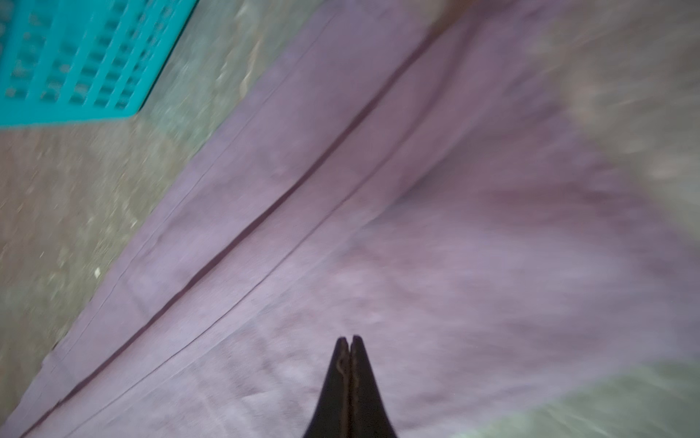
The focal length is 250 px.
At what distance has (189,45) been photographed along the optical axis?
0.183 m

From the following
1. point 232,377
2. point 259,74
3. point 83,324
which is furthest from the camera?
point 83,324

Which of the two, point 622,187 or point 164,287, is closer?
point 622,187

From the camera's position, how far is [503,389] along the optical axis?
13.7cm

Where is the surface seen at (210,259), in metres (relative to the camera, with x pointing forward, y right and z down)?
(0.196, -0.108, 0.034)

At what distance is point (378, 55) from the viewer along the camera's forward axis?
0.462 ft

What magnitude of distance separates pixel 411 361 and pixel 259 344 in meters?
0.113

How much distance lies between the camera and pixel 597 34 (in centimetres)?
11.1

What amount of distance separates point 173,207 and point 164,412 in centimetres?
18.8

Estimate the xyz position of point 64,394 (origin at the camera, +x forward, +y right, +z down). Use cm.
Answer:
(29.5, -33.9, 20.4)

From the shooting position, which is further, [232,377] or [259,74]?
[232,377]

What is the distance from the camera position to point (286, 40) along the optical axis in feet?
0.520

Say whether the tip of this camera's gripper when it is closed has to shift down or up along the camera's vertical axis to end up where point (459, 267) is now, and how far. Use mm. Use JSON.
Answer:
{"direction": "up", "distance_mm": 22}

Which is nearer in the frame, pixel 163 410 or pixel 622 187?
pixel 622 187

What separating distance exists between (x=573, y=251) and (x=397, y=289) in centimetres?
8.9

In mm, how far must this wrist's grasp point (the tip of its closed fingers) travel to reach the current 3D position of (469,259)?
85

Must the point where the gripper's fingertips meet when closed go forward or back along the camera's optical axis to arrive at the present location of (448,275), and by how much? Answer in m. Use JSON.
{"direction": "forward", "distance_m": 0.045}

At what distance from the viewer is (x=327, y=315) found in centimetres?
16.7

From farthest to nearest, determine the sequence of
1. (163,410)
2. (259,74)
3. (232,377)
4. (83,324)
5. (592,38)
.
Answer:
(83,324) > (163,410) > (232,377) > (259,74) > (592,38)

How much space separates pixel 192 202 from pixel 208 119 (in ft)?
0.205

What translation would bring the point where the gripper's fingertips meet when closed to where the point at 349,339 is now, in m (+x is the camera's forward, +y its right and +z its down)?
(0.069, 0.003, 0.028)

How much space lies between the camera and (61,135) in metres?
0.247

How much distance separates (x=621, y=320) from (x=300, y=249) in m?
0.173

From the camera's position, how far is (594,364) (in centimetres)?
12.3

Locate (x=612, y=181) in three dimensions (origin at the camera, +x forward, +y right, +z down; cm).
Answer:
(11.4, 12.4, -1.4)

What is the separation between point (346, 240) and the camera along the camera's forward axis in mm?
158
